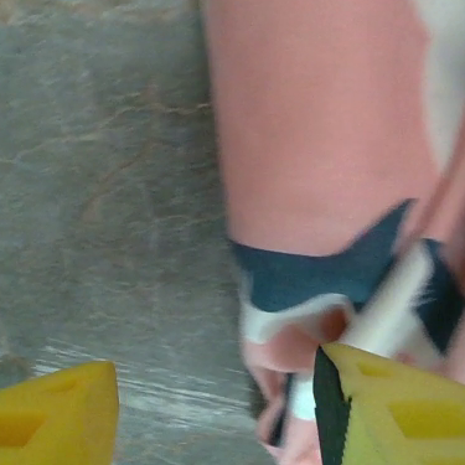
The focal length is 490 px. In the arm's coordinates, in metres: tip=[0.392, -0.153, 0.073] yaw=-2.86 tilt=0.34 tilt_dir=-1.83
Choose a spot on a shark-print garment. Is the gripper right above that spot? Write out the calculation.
Shark-print garment: pixel (358, 106)
Where the gripper would land: (182, 274)
Offset right in the picture: about 0.038 m
Offset up in the picture: about 0.050 m
Picture right, in the arm's axes = (cos(yaw), sin(yaw)) = (cos(-2.86), sin(-2.86)) = (-0.961, -0.278)
Picture up, in the arm's axes = (-sin(yaw), cos(yaw)) = (0.278, -0.961)
Move = offset right * picture right + offset up * picture up = 0.038 * (-0.961, -0.278) + 0.050 * (0.278, -0.961) = (-0.023, -0.059) m
New position = tip + move = (0.392, -0.153) + (-0.023, -0.059) = (0.369, -0.212) m
Length of the move = sqrt((-0.023)^2 + (-0.059)^2) = 0.063 m
Lined up (within 0.02 m)? 0.063 >= 0.02, so no
